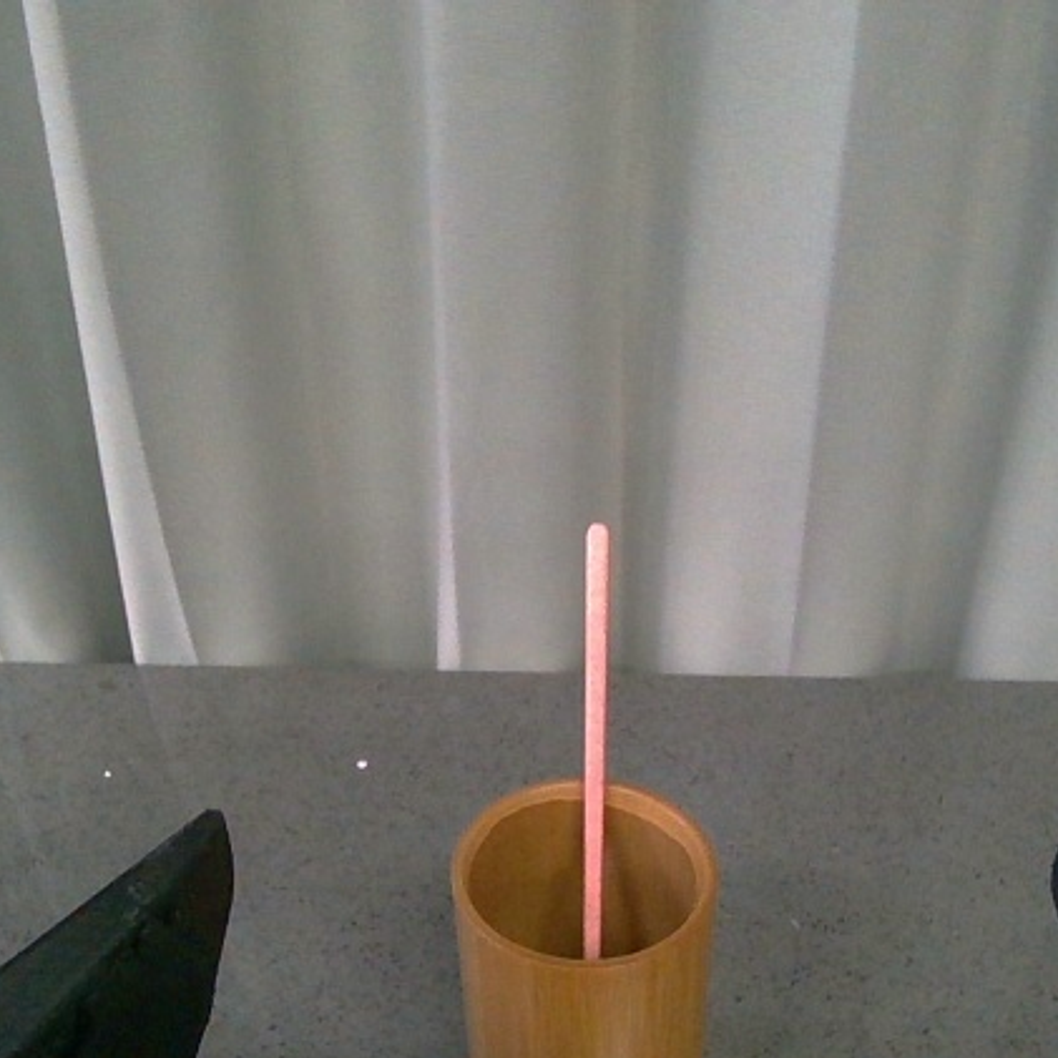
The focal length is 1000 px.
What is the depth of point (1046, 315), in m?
0.532
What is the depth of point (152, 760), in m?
0.575
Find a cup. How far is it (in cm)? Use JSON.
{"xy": [581, 1049], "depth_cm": 29.7}
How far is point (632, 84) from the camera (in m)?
0.493
